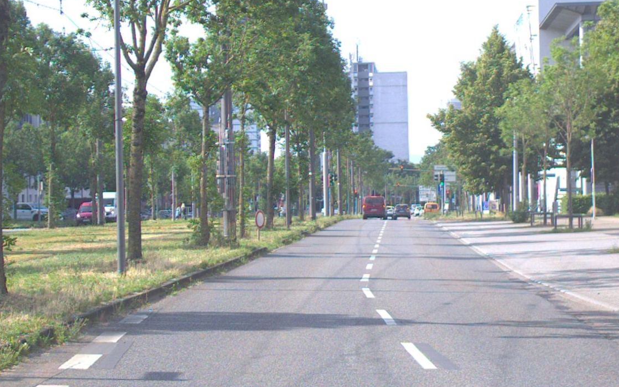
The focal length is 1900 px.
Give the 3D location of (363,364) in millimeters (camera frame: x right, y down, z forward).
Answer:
(518, 1622, 18108)

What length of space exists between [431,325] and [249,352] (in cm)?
488

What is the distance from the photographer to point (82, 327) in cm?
2082

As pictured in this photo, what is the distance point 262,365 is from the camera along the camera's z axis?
18087mm

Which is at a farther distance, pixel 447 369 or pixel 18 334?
pixel 18 334

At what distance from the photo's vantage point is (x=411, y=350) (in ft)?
65.5

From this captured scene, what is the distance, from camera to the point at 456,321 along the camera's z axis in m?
24.8

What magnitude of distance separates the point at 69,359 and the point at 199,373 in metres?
1.86

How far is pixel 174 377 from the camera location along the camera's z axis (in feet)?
55.2

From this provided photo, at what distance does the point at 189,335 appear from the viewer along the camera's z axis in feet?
71.9

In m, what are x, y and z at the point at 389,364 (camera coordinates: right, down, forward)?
(0.76, 1.63, 18.20)

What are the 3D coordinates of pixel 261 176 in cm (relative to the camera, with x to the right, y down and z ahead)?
(-156, -55, 6167)

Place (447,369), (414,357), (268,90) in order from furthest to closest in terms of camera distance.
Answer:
(268,90), (414,357), (447,369)

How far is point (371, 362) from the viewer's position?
18.5m

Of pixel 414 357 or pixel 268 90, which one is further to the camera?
pixel 268 90

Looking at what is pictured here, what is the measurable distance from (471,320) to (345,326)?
2377 millimetres

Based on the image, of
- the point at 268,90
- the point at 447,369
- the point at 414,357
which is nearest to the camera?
the point at 447,369

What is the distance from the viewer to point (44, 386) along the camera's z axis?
15810 mm

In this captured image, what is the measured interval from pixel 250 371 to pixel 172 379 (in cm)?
105

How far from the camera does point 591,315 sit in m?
26.4

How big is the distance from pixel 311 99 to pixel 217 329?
161ft

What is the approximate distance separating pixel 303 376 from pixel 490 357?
2.96m
